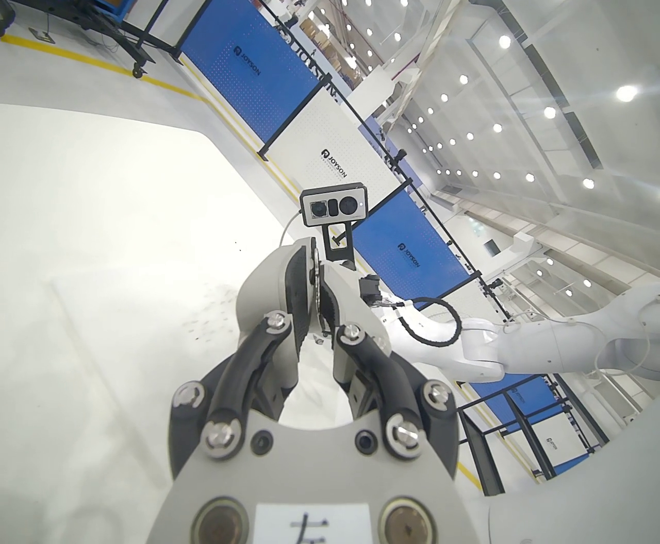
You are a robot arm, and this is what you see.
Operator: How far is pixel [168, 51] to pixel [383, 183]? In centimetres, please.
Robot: 288.6 cm
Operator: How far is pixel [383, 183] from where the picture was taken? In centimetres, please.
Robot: 299.8 cm
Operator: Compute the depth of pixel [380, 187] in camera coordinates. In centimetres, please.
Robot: 302.5 cm
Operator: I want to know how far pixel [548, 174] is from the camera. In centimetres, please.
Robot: 504.8 cm
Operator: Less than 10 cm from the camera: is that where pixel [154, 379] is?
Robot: no
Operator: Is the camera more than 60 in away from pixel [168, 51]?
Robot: yes
